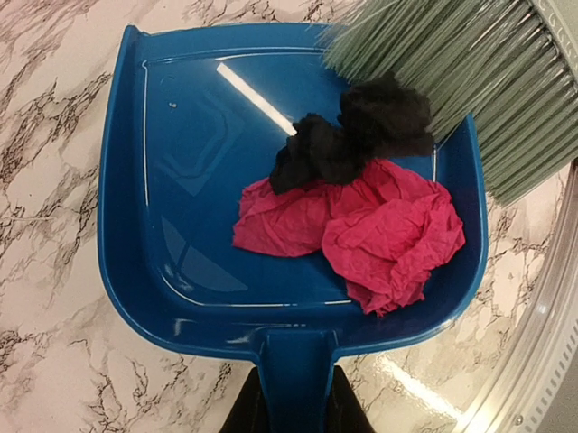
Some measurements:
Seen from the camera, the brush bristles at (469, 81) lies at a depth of 3.2 in.
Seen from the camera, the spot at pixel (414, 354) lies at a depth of 7.3 in.
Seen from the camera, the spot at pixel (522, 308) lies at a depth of 8.2 in.
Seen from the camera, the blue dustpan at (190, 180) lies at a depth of 3.7 in.
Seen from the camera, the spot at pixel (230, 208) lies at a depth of 3.7 in.
